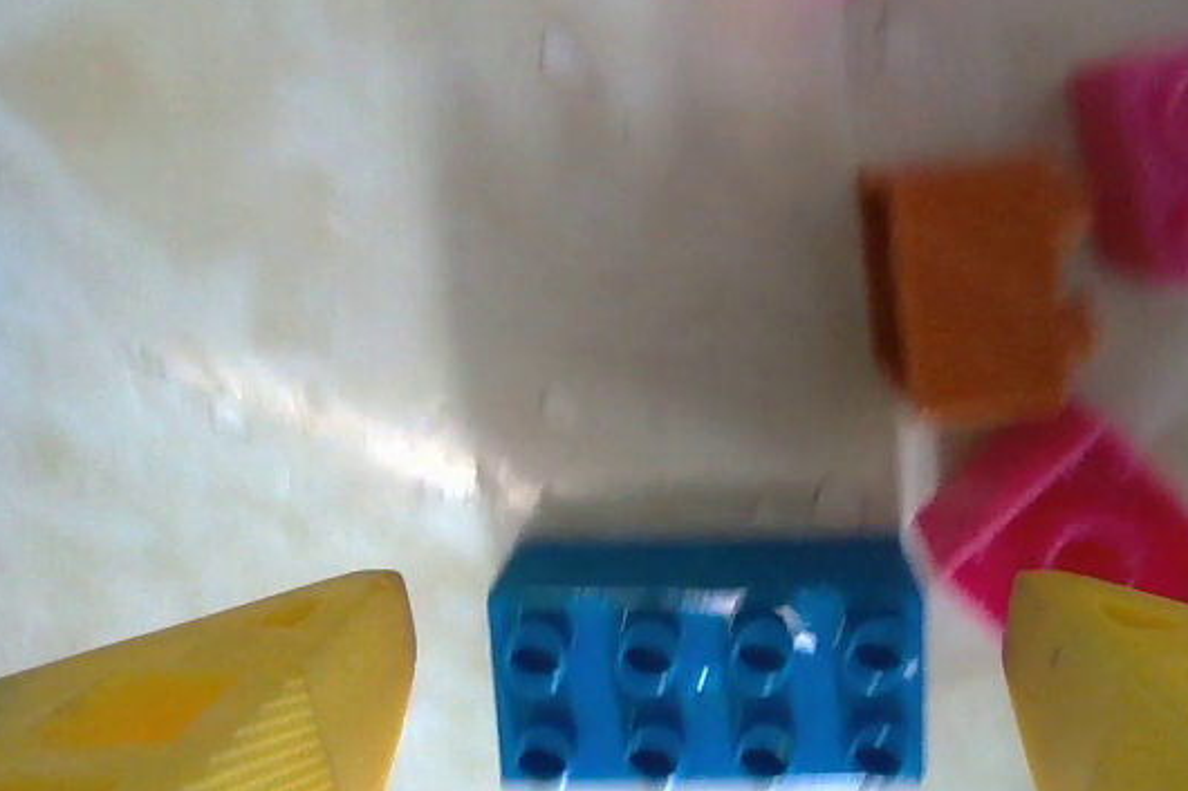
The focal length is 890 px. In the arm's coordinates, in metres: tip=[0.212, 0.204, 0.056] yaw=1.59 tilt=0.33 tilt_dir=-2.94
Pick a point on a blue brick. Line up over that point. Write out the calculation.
Blue brick: at (704, 659)
Where the gripper would land: (726, 464)
Gap right in the picture: about -0.002 m
Gap up in the picture: about -0.024 m
Picture right, in the arm's axes = (cos(yaw), sin(yaw)) = (cos(1.59), sin(1.59)) = (-0.019, 1.000)
Picture up, in the arm's axes = (-sin(yaw), cos(yaw)) = (-1.000, -0.019)
Move = gap right * picture right + gap up * picture up = -0.002 * (-0.019, 1.000) + (-0.024) * (-1.000, -0.019) = (0.024, -0.002) m
New position = tip + move = (0.212, 0.204) + (0.024, -0.002) = (0.236, 0.202) m
Length of the move = sqrt(0.024^2 + (-0.002)^2) = 0.024 m
Lined up already (within 0.02 m)? 0.024 >= 0.02, so no
